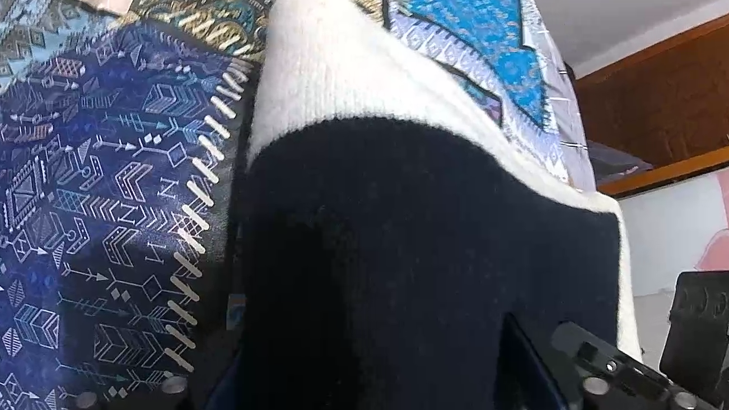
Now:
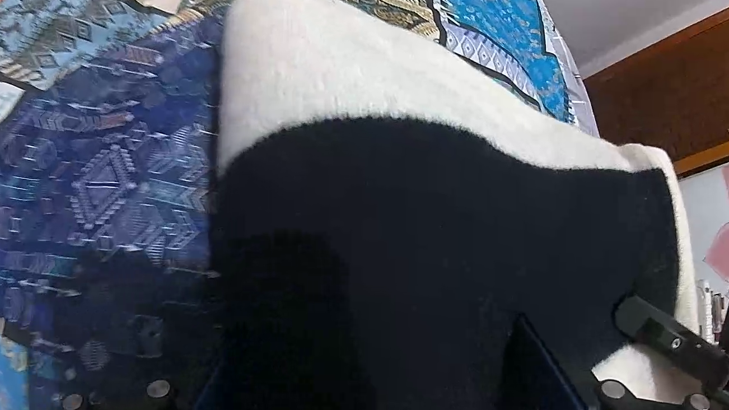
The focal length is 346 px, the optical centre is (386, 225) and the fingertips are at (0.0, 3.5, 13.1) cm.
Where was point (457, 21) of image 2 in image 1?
[408, 11]
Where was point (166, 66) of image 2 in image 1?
[88, 77]
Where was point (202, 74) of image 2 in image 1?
[114, 84]
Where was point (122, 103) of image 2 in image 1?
[49, 115]
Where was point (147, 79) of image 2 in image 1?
[71, 90]
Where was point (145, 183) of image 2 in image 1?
[52, 193]
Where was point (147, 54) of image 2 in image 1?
[72, 66]
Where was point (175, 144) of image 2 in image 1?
[78, 158]
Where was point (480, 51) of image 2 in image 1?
[430, 43]
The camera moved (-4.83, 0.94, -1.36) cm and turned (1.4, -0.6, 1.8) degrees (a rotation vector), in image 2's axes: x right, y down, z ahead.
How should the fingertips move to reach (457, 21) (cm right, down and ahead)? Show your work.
Same point in image 1: (408, 11)
Lens distortion: too large to triangulate
Depth by eye: about 26.9 cm
Right of the camera: about 6.4 cm
Down from the camera: about -18.5 cm
From the fingertips = (right, down, depth) - fingertips = (6.4, -18.5, 26.9) - (0.0, 3.5, 13.1) = (6.4, -22.0, 13.8) cm
Would the fingertips close on that exact spot? no
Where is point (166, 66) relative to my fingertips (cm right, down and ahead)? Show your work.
Same point in image 1: (88, 77)
Lens distortion: too large to triangulate
Depth by eye: about 12.9 cm
Right of the camera: about -10.6 cm
Down from the camera: about -7.7 cm
From the fingertips = (right, down, depth) - fingertips = (-10.6, -7.7, 12.9) - (0.0, 3.5, 13.1) = (-10.6, -11.2, -0.2) cm
Would the fingertips close on that exact spot? no
